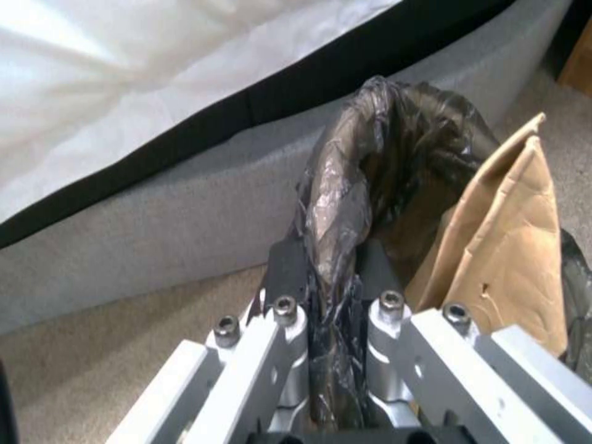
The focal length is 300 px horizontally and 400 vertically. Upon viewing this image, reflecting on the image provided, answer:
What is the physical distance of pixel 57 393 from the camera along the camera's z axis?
504mm

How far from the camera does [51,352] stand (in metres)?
0.527

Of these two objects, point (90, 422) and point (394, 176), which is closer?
point (394, 176)

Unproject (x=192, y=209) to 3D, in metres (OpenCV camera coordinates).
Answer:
(-0.142, -0.015, 0.415)

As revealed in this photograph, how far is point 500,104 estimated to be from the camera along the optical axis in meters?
0.513

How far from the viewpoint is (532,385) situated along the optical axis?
71mm

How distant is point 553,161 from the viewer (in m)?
0.540

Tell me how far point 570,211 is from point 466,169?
1.595 ft

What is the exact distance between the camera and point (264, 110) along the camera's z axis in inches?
14.05

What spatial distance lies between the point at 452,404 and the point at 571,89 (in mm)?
806

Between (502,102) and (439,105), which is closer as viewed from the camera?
(439,105)

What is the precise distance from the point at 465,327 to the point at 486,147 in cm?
10.1

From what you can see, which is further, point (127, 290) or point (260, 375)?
point (127, 290)

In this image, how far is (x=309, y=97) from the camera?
360 millimetres

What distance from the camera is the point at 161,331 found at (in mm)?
538

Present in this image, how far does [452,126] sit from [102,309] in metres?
0.610

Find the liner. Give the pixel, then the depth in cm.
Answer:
(369, 153), 14.9 cm

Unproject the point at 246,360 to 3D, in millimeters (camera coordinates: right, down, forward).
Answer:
(-13, 27, 80)

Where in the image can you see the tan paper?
[506, 259]
